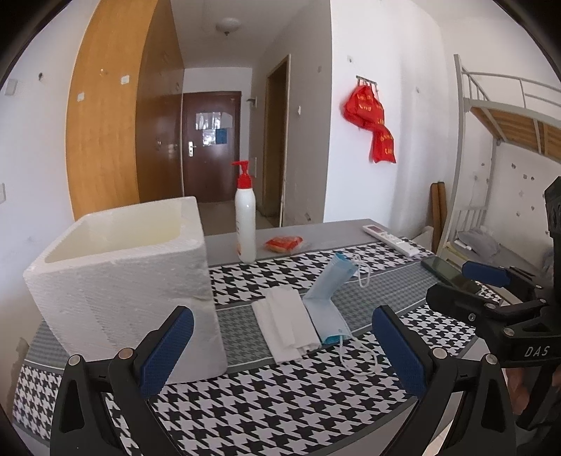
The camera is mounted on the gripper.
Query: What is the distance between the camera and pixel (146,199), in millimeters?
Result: Looks like 1316 mm.
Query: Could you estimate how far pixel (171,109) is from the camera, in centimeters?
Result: The camera is 203.2 cm from pixel (171,109).
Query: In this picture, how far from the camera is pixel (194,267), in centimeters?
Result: Looks like 14.1 cm.
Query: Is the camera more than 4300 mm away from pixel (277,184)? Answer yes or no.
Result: no
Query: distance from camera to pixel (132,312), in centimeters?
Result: 13.0 cm.
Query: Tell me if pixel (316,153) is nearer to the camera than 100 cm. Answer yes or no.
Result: no
